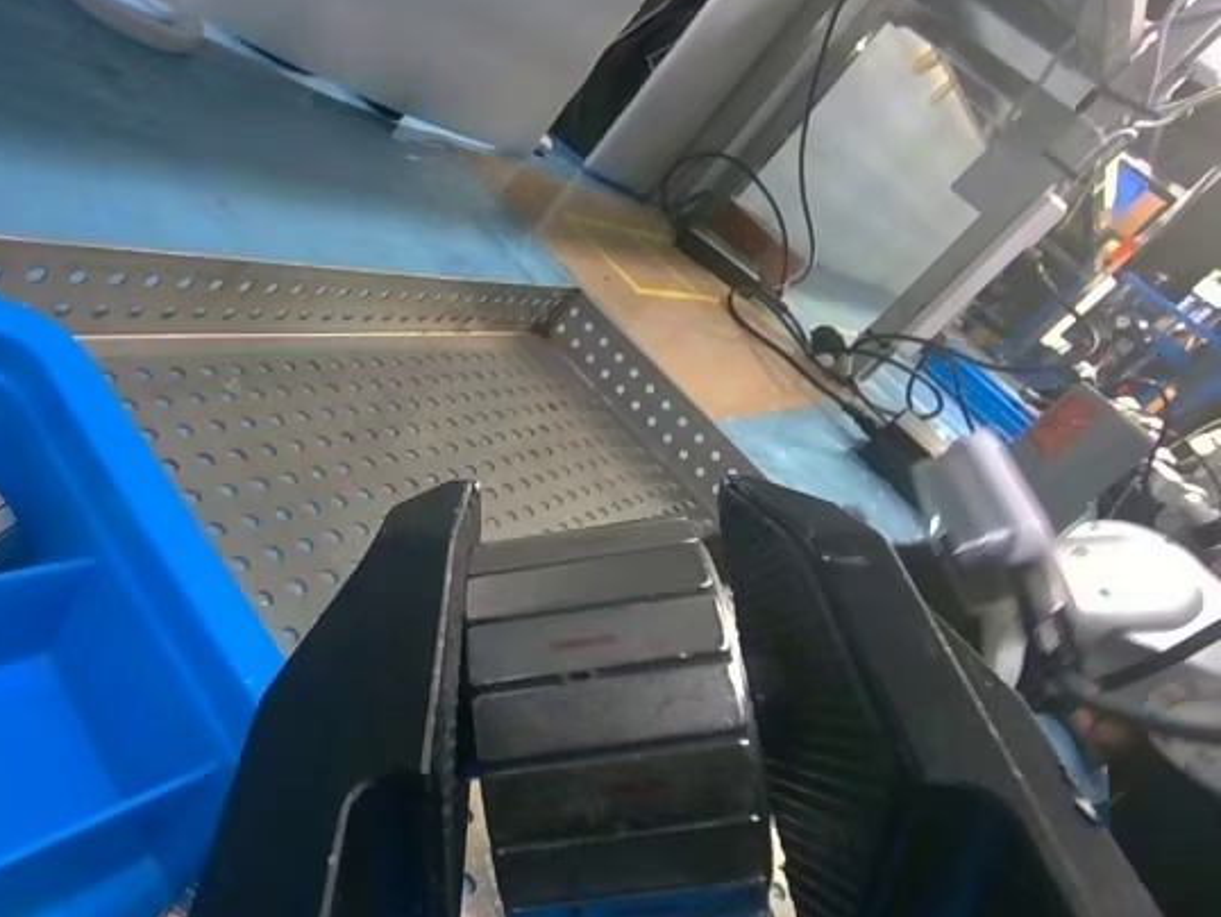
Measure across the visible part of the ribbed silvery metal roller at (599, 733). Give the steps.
True span ≈ 2.3 cm
Opposite edges: (476, 751), (750, 712)
Span in pixels = √((750 - 476)² + (751 - 712)²) = 277 px
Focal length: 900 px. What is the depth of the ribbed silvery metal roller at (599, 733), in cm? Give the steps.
Depth = focal length × true span / span in pixels = 900 × 2.3 / 277 = 7.5 cm
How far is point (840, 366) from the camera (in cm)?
99.2
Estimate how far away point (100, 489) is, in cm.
19.5
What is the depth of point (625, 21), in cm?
87.8
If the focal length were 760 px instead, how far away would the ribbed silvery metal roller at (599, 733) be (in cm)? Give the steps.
Depth = focal length × true span / span in pixels = 760 × 2.3 / 277 = 6.3 cm
